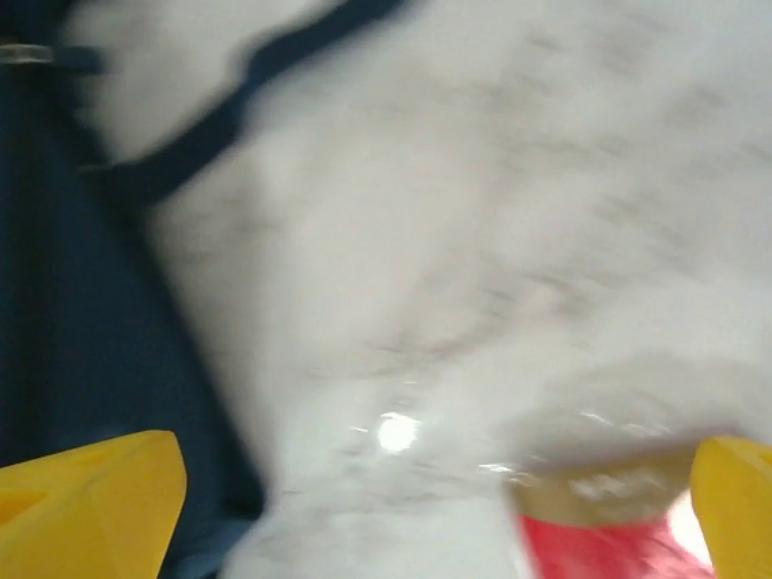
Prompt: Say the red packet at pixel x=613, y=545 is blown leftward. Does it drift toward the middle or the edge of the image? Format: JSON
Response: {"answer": "the middle"}

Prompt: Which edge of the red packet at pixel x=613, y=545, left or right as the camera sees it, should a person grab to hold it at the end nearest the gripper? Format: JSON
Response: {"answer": "left"}

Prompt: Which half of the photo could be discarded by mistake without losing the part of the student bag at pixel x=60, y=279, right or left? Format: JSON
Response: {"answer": "right"}

